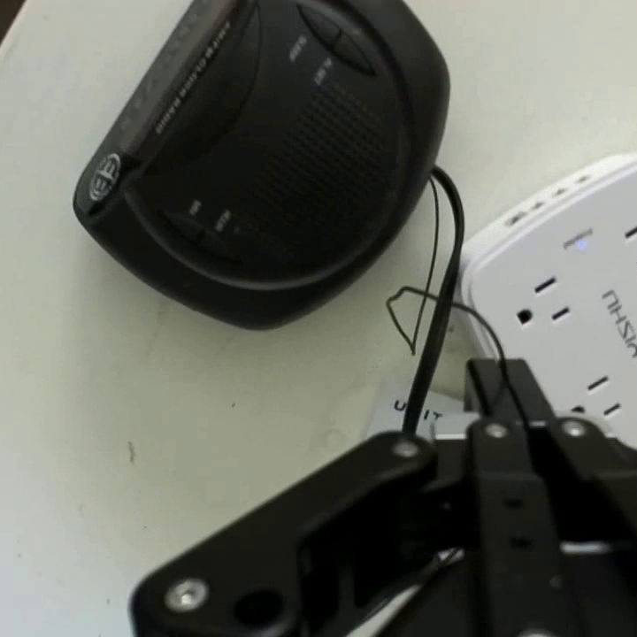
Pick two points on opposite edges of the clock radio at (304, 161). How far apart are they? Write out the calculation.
Real span ≈ 10.5 cm
Endpoints: (152, 64), (401, 224)
Apparent span = √((401 − 152)² + (224 − 64)²) = 296 px
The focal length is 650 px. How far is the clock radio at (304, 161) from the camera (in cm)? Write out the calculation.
Depth = focal length × real span ÷ apparent span = 650 × 10.5 ÷ 296 = 23.1 cm
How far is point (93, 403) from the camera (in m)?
0.280
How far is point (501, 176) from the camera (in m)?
0.270
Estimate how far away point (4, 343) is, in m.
0.272
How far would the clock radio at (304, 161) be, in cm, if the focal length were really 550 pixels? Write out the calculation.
Depth = focal length × real span ÷ apparent span = 550 × 10.5 ÷ 296 = 19.5 cm
